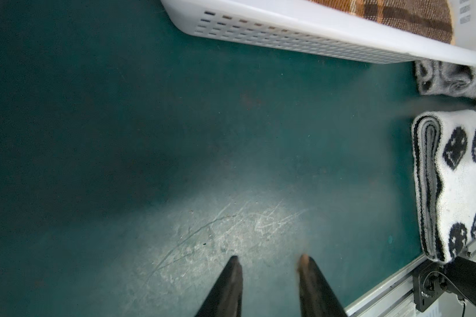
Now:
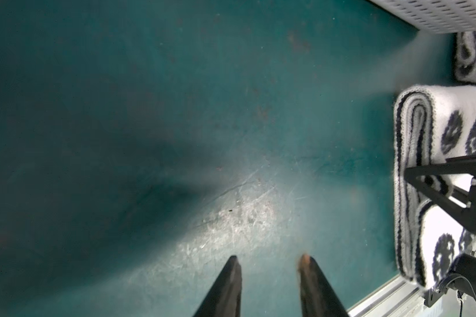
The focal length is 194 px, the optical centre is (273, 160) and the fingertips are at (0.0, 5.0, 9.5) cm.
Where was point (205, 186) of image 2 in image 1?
[181, 227]
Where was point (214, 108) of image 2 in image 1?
[183, 166]
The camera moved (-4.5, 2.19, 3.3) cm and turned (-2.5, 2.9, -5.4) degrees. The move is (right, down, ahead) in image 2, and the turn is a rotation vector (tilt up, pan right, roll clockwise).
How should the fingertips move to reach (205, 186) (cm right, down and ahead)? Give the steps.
Match in image 1: (181, 227)
Lens distortion: small
Without the rotation = (181, 227) rotated by (2.5, -2.9, 5.4) degrees = (164, 210)
Shift in x = 164 - 205 = -41 px
Pixels from centre = 164 - 273 = -109 px
Depth = (focal length * move right - pixels from centre * move ahead) / shift = (194 * (-4.5) - (-109) * 3.3) / (-41) = (-873 - (-359.7)) / (-41) = -513.3 / (-41) = 12.5 cm
Right of the camera = (x - centre x) * depth / focal length = (205 - 273) * 12.5 / 194 = -4.4 cm
Down from the camera = (y - centre y) * depth / focal length = (186 - 160) * 12.5 / 194 = 1.7 cm
Offset = (right, down, depth) - fingertips = (-4.4, 1.7, 12.5) - (0.0, 5.0, 9.5) = (-4.4, -3.3, 3.0) cm
Would closing now pinch that exact spot? no
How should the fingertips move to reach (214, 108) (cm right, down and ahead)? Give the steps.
Match in image 1: (183, 166)
Lens distortion: small
Without the rotation = (183, 166) rotated by (2.5, -2.9, 5.4) degrees = (171, 148)
Shift in x = 171 - 214 = -43 px
Pixels from centre = 171 - 273 = -102 px
Depth = (focal length * move right - pixels from centre * move ahead) / shift = (194 * (-4.5) - (-102) * 3.3) / (-43) = (-873 - (-336.6)) / (-43) = -536.4 / (-43) = 12.5 cm
Right of the camera ≈ -3.8 cm
Down from the camera ≈ -3.1 cm
Offset = (right, down, depth) - fingertips = (-3.8, -3.1, 12.5) - (0.0, 5.0, 9.5) = (-3.8, -8.1, 3.0) cm
Would closing now pinch that exact spot? no
